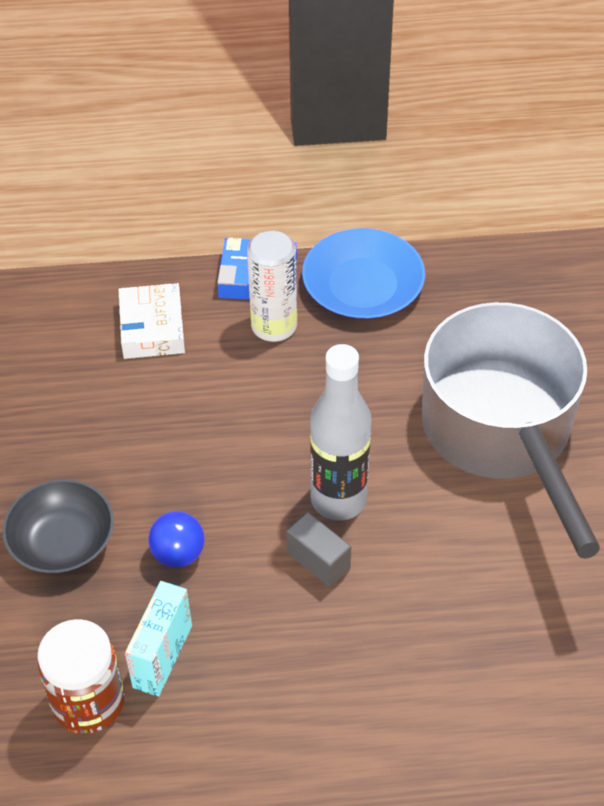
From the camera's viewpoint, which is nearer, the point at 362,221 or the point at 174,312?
the point at 174,312

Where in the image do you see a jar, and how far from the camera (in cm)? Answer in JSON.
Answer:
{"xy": [81, 676], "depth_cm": 123.4}

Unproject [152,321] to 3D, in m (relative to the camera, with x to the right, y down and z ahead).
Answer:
(-0.171, -0.093, 1.593)

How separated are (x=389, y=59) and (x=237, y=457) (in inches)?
57.09

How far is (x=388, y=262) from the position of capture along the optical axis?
1.677 meters

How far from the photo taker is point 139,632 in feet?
4.250

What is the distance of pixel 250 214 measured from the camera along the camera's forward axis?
109.04 inches

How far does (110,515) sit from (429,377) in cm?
36.0

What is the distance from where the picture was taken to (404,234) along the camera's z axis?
2.731 m

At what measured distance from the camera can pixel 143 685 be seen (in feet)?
4.353

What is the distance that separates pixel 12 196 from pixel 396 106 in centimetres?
83.1

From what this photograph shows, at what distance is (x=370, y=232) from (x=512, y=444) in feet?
1.243

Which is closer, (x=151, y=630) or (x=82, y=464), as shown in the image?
(x=151, y=630)

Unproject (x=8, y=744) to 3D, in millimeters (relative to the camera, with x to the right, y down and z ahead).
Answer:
(-276, 321, 1305)

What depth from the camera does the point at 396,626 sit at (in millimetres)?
1379

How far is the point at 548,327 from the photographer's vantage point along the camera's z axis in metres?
1.511

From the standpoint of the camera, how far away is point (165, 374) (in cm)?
158.0

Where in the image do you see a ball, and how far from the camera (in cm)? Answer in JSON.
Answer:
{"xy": [176, 539], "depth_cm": 138.2}

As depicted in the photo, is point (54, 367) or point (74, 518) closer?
point (74, 518)
